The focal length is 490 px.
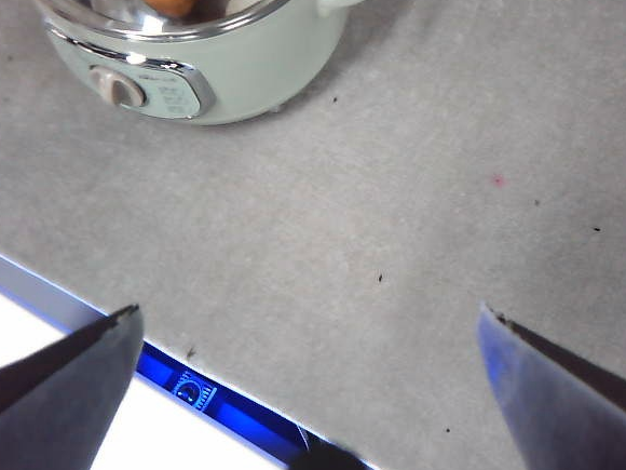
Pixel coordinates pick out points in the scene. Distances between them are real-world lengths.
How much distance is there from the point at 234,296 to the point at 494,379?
0.985 ft

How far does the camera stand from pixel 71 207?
42.0cm

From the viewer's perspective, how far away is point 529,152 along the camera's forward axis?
423 millimetres

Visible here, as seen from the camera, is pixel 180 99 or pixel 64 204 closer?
pixel 180 99

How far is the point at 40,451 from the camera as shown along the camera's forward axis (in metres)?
0.087

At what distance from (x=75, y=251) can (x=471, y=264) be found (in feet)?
1.084

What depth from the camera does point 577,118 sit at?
1.407 ft

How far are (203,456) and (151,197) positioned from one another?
0.213 metres

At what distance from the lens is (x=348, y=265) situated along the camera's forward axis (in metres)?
0.406

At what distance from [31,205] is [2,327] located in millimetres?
103

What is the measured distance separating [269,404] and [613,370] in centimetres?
27.1

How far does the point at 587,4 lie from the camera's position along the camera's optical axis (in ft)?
1.487

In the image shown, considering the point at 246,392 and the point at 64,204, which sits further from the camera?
the point at 64,204

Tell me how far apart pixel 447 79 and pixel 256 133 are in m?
0.181

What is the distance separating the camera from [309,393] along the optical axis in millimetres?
385

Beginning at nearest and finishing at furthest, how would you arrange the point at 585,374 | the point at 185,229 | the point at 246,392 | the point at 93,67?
the point at 585,374 < the point at 93,67 < the point at 246,392 < the point at 185,229

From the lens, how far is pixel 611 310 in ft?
1.288

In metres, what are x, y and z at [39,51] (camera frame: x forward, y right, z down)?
(0.453, -0.253, -0.170)

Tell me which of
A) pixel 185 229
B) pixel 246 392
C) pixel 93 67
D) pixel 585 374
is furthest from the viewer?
pixel 185 229

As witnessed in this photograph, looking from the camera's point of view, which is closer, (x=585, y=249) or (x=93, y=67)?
(x=93, y=67)

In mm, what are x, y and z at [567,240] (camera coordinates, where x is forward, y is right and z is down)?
(406, 213, 4)

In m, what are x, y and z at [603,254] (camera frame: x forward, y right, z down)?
(0.403, 0.241, 0.016)

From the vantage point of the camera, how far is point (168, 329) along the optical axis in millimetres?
397
